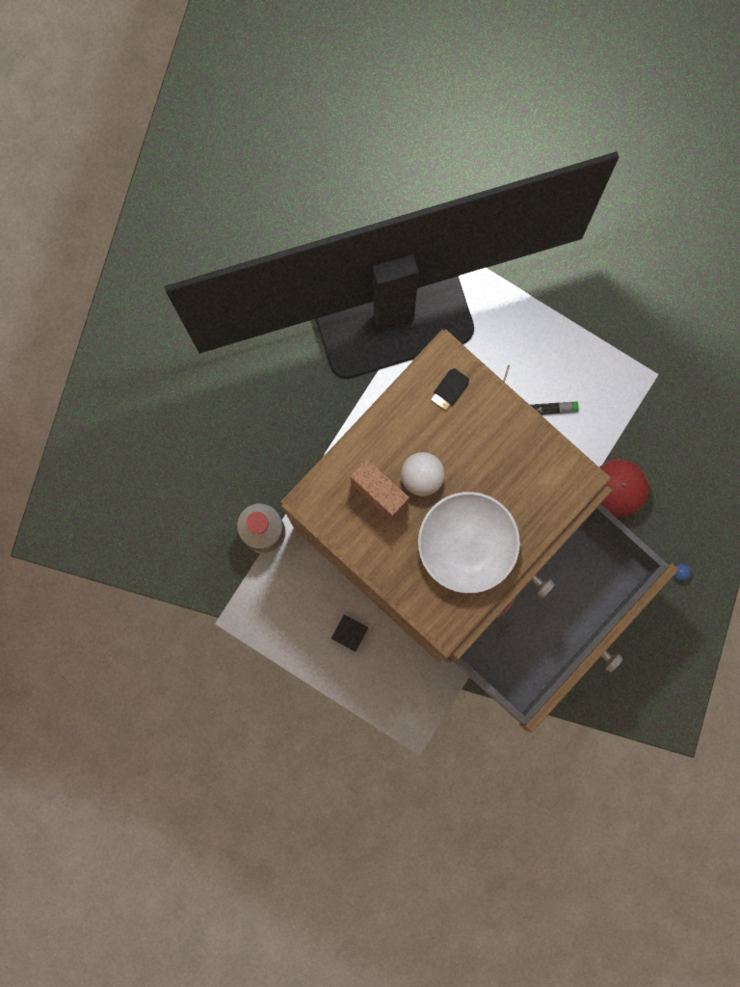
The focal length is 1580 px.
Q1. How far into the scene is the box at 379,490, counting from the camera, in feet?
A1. That's 6.3 ft.

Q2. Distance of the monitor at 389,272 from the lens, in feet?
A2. 6.7 ft.

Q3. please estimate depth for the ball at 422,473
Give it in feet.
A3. Its depth is about 6.3 ft.

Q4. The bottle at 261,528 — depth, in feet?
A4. Approximately 7.0 ft.

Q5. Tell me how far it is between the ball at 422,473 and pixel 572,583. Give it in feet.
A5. They're about 1.2 ft apart.

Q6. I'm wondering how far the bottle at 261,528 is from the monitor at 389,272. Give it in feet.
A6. It comes to 1.3 ft.

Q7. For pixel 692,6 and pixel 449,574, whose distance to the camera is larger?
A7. Probably pixel 692,6.

